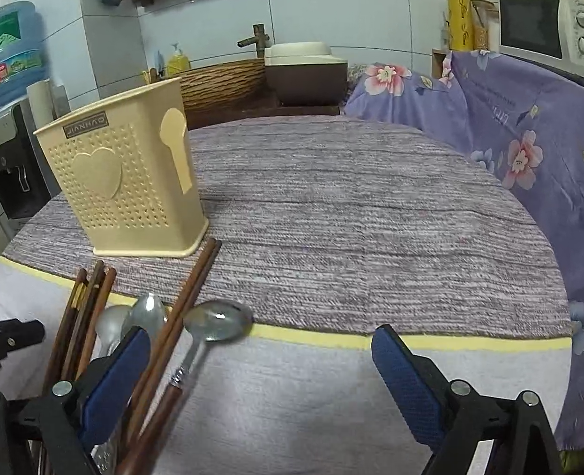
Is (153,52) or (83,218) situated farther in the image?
(153,52)

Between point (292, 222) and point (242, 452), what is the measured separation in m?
0.212

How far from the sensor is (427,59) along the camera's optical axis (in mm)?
995

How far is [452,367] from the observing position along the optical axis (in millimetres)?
149

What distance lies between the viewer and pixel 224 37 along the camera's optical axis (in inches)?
38.57

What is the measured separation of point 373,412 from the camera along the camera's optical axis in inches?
5.31

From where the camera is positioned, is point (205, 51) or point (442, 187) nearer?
point (442, 187)

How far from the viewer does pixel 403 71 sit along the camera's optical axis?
0.669 m

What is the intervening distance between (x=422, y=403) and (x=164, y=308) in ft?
0.628

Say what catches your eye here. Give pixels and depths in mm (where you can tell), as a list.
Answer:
- microwave [541, 25]
- table [353, 236]: 264 mm
- spoons [147, 315]: 186 mm
- wooden handle [166, 414]: 130 mm
- floral purple cover [541, 156]

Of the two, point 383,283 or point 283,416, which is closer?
point 283,416

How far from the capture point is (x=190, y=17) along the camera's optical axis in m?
0.910

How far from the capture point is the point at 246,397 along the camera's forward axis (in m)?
0.149

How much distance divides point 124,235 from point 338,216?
8.46 inches

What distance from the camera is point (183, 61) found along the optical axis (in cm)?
99.4

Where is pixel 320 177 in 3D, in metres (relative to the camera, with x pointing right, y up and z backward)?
(0.037, 0.076, -0.362)

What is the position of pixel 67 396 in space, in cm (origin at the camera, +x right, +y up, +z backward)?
(-6.1, -4.4, -5.2)

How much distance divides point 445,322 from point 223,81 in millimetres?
827
